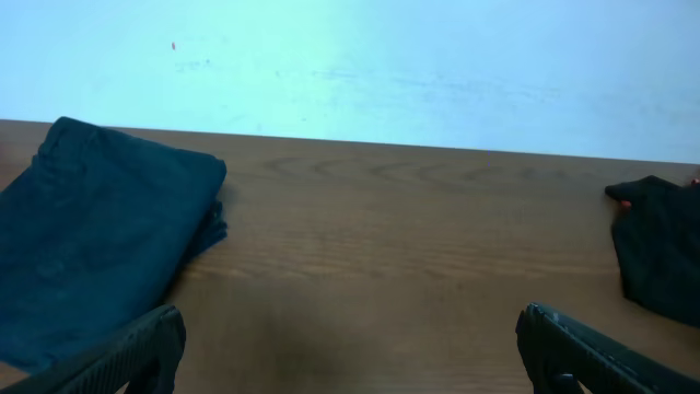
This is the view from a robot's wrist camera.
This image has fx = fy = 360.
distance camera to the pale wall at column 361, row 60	64.7 cm.
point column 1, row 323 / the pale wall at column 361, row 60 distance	59.5 cm.
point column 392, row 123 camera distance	73.7 cm.
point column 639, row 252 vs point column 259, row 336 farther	Point column 639, row 252.
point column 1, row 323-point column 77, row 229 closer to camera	Point column 1, row 323.
